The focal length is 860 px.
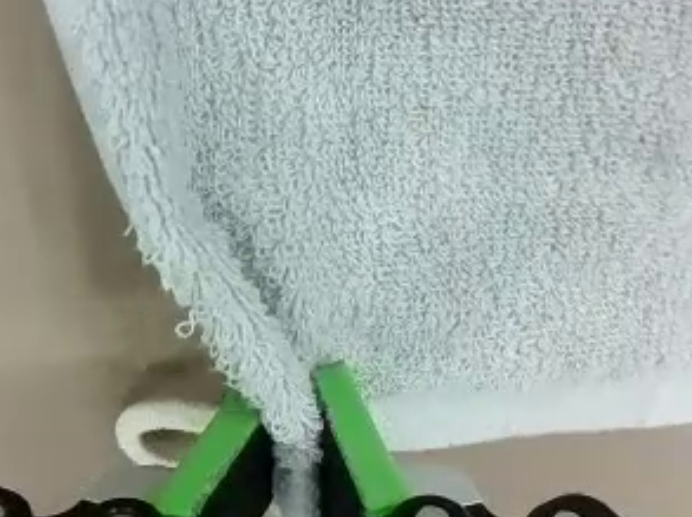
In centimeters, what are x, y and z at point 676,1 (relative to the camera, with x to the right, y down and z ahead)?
(5.7, -4.3, 13.5)

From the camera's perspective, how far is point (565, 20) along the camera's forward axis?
5.28 inches

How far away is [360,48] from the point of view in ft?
0.43

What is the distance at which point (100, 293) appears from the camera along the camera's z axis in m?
0.15

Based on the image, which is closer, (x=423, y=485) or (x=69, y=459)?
(x=423, y=485)

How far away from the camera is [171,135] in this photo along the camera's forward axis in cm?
13.1

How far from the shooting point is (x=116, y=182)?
0.13m

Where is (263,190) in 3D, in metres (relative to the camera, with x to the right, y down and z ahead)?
(-0.013, -0.011, 0.139)

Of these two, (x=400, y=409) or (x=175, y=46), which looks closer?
(x=175, y=46)

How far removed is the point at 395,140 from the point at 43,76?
5.9 cm

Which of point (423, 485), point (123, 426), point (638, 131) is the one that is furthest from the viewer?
point (123, 426)

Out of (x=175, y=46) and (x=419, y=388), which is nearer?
(x=175, y=46)

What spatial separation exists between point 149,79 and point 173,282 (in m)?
0.03

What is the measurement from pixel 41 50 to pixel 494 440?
0.11 metres

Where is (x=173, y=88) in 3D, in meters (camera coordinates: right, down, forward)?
(-0.026, -0.026, 0.129)

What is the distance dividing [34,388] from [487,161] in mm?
97

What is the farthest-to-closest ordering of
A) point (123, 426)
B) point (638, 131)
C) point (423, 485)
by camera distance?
point (123, 426) → point (638, 131) → point (423, 485)

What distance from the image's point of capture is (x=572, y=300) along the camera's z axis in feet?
0.52

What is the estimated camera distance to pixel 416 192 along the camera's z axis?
0.14m

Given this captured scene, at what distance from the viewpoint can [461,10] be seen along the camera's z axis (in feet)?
0.43

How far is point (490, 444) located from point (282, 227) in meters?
0.07

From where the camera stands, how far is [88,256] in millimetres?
149
